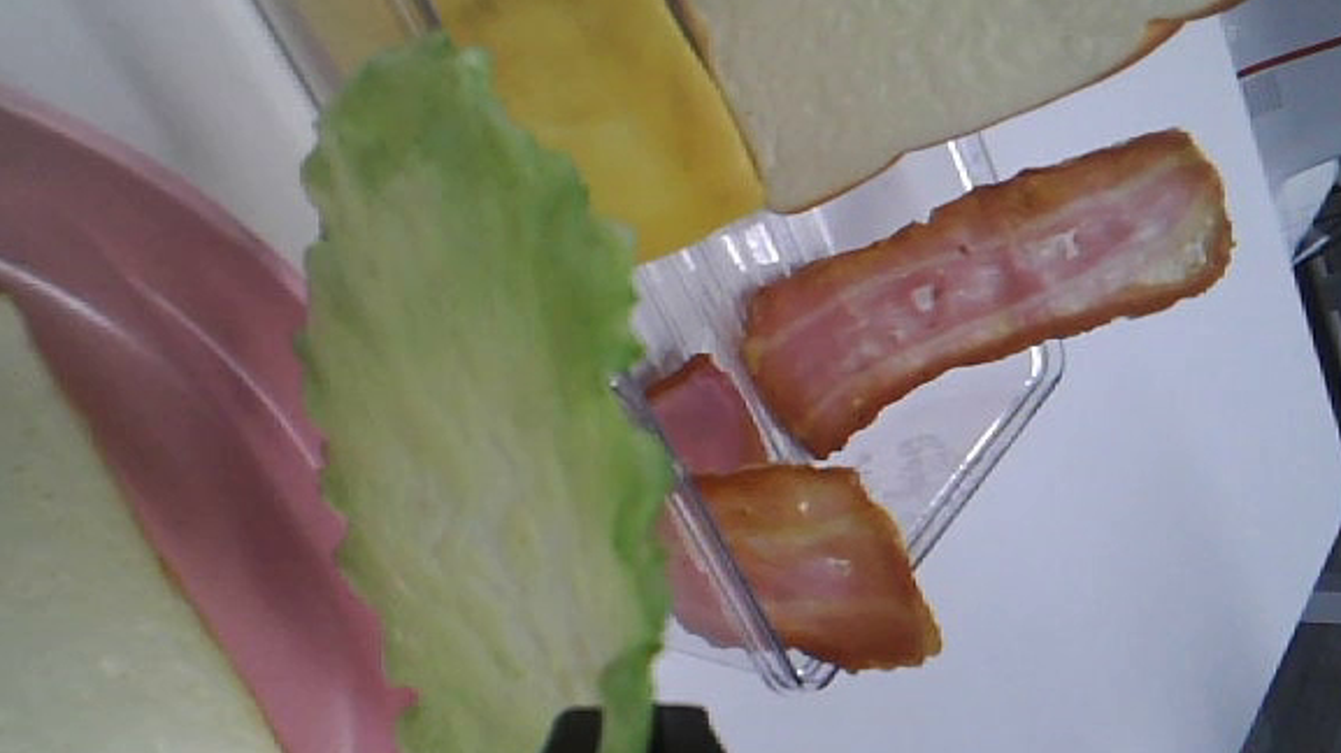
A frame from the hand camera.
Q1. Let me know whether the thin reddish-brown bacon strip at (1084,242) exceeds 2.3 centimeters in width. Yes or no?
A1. yes

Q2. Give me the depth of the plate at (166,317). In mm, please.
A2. 190 millimeters or so.

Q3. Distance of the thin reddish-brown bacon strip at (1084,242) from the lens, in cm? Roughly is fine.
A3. 28 centimeters, roughly.

